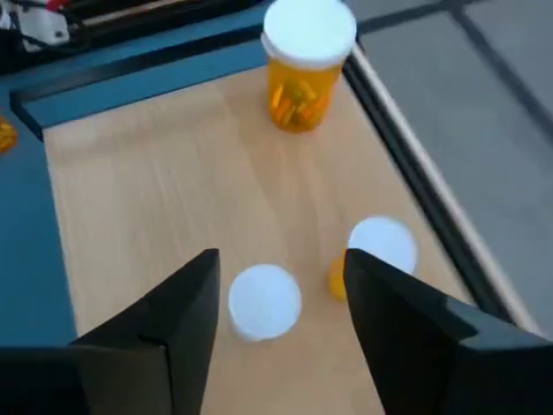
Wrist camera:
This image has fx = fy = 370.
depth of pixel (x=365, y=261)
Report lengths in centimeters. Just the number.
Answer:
9.8
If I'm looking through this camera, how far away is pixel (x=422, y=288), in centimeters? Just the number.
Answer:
8.2
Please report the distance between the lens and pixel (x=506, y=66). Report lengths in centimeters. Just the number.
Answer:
152.2
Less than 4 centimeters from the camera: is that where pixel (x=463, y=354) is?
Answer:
Nope.
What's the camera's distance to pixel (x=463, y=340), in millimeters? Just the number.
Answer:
62
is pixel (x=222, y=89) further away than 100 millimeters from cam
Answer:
Yep.
